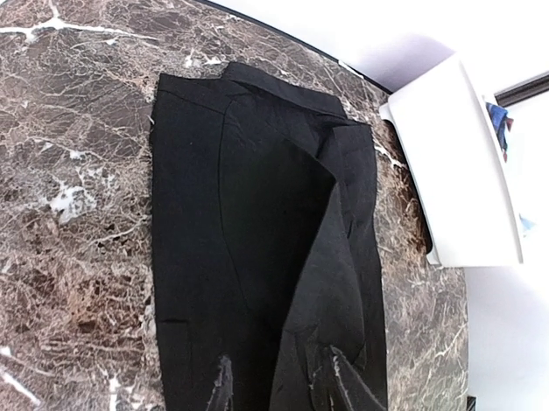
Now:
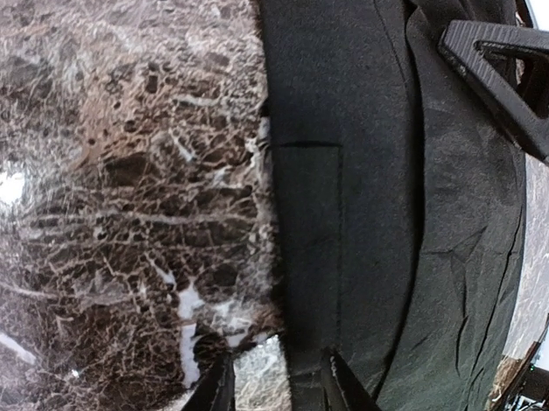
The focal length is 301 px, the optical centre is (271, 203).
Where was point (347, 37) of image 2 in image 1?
[193, 258]
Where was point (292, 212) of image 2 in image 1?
[161, 348]
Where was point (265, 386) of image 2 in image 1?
out of view
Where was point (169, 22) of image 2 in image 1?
[103, 259]
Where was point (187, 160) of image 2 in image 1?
[113, 324]
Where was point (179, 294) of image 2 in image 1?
[109, 380]
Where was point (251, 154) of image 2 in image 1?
[141, 322]
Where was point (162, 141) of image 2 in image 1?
[102, 316]
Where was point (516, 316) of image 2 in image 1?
[401, 409]
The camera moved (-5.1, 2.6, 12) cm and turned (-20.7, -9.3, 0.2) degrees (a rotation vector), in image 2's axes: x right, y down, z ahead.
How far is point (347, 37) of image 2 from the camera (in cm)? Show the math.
In image 1: (193, 258)
Lens distortion: too large to triangulate
Depth ~ 10.2 cm
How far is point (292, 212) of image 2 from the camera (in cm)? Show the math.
In image 1: (161, 348)
Lens distortion: too large to triangulate
Depth ~ 9.9 cm
